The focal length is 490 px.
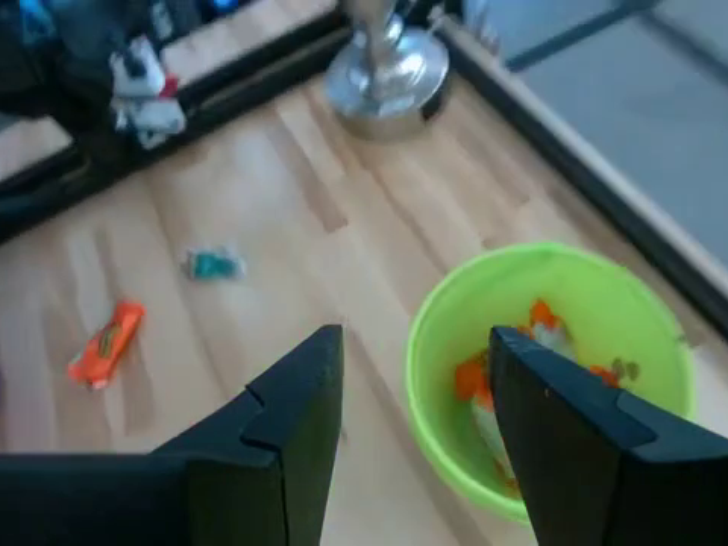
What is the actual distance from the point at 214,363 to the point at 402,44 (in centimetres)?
34.4

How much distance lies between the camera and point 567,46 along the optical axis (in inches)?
64.40

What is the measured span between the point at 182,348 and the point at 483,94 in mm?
380

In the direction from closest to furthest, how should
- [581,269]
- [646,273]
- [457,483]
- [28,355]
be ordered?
1. [457,483]
2. [581,269]
3. [646,273]
4. [28,355]

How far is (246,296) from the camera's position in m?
0.451

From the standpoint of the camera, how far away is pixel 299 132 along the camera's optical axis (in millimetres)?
533

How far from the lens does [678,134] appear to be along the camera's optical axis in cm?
139.8

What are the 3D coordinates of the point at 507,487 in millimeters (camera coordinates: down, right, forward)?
(137, 92, 312)

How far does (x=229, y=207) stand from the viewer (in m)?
0.505

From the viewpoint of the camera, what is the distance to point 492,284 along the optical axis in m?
0.312

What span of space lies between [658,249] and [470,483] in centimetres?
25.5

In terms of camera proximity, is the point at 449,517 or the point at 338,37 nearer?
the point at 449,517

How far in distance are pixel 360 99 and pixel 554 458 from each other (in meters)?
0.464

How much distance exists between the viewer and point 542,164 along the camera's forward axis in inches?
17.69

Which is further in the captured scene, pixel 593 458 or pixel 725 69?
pixel 725 69

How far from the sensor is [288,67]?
566 millimetres

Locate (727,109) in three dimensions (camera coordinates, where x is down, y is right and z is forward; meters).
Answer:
(-0.482, 1.074, 1.406)
